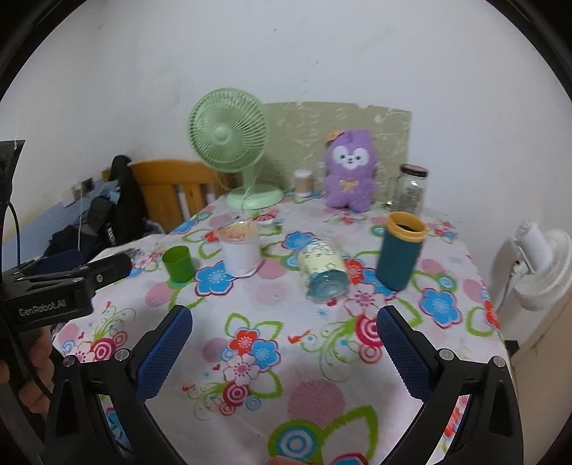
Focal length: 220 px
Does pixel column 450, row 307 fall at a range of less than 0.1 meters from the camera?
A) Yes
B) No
B

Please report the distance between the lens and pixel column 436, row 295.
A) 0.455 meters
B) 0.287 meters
B

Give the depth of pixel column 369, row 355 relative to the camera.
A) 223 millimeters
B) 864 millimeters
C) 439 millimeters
A

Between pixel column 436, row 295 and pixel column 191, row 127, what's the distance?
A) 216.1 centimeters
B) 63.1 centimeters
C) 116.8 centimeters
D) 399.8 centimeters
B

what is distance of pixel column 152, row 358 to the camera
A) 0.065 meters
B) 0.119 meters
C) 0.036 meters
A

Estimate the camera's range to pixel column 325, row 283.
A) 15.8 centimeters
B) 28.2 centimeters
B

